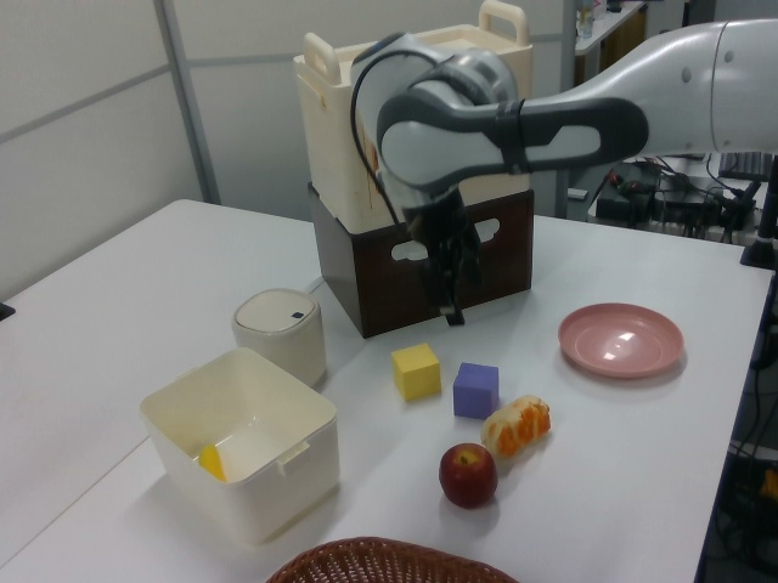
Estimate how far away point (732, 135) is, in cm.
61.5
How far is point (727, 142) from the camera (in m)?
0.62
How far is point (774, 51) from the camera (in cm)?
58.0
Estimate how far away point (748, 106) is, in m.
0.59
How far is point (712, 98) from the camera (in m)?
0.60
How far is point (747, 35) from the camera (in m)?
0.60
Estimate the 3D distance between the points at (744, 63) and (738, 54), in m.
0.01
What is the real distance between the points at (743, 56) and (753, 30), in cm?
2.7
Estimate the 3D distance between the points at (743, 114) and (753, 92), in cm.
1.8
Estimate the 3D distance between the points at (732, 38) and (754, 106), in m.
0.06
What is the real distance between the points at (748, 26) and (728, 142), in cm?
9.4
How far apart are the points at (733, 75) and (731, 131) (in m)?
0.05
